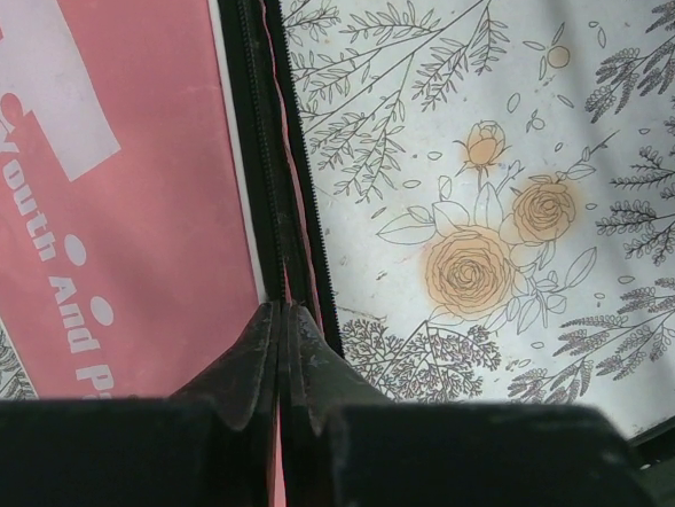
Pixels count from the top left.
Question: Say whether the spot at pixel (1, 165) is located less than 40cm from the camera that shot this. Yes or no?
Answer: Yes.

Question: For this image, determine the depth of the spot at pixel (613, 286). Report lengths in centimeters.
Answer: About 22.9cm.

Question: How far away does the spot at pixel (536, 395) sit from the point where this was shot? Report lengths in centimeters.
Answer: About 23.5cm.

Question: Which of these is closer to the viewer: the spot at pixel (112, 327) or the spot at pixel (513, 322)?
Answer: The spot at pixel (112, 327).

